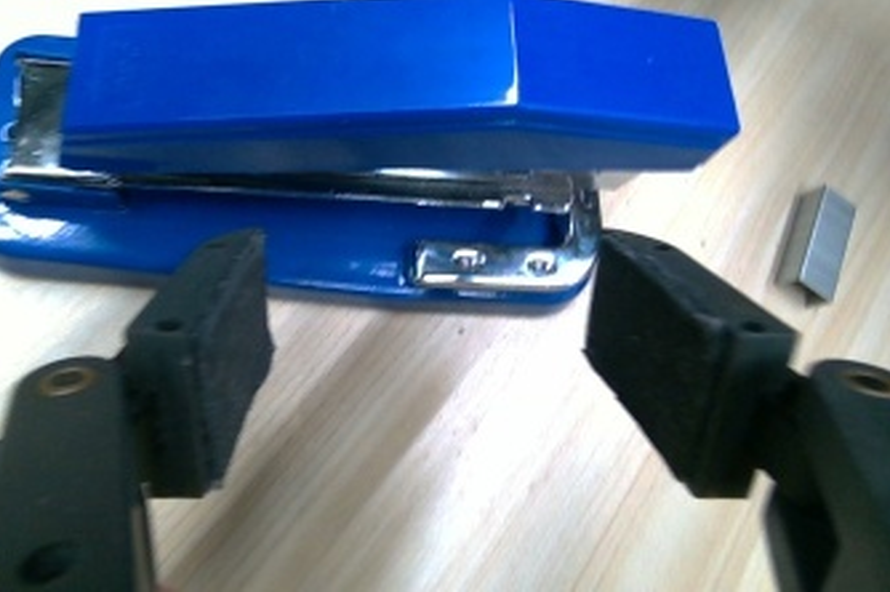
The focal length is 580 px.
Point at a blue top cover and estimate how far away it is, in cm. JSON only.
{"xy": [488, 78], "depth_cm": 8.6}
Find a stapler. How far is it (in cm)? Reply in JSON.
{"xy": [393, 129], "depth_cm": 8.8}
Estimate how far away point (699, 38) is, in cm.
9.4
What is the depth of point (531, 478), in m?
0.13
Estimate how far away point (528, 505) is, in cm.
12.8
